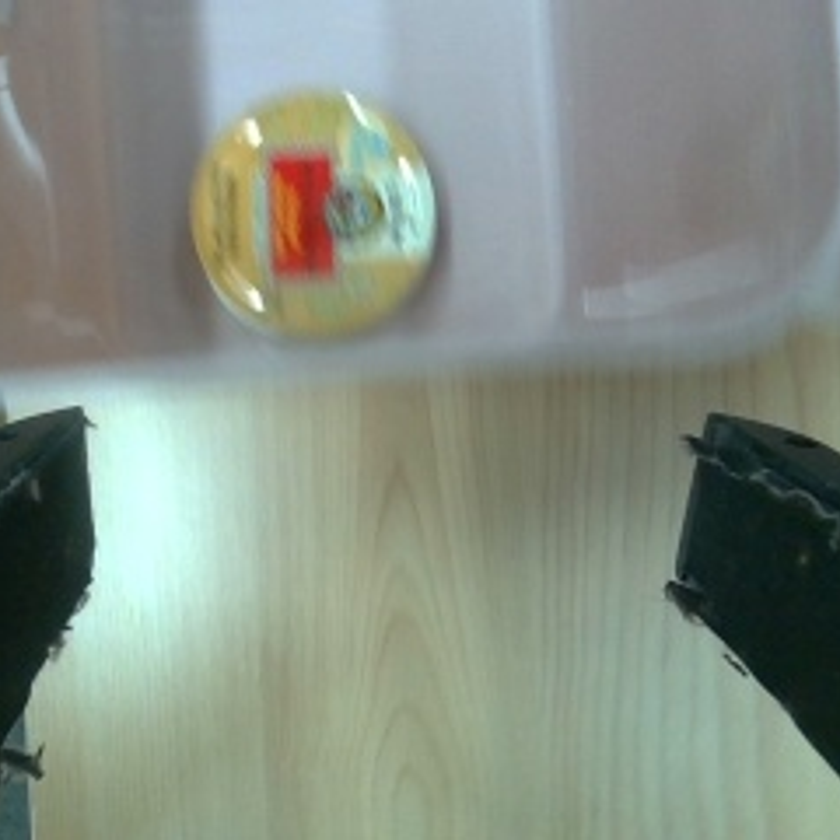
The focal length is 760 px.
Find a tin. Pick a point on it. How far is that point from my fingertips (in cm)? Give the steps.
Where the fingertips would meet: pixel (370, 463), depth ≈ 11.2 cm
Tin: pixel (313, 211), depth ≈ 22.8 cm
Forward = object depth - fingertip depth = 22.8 - 11.2 = 11.6 cm
Right of the fingertips ≈ -0.8 cm
Down from the fingertips ≈ -6.9 cm
Distance = √(forward² + right² + down²) = √(11.6² + (-0.8)² + (-6.9)²) = 13.5 cm
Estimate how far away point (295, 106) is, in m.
0.228
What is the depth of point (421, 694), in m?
0.246
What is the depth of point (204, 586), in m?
0.248
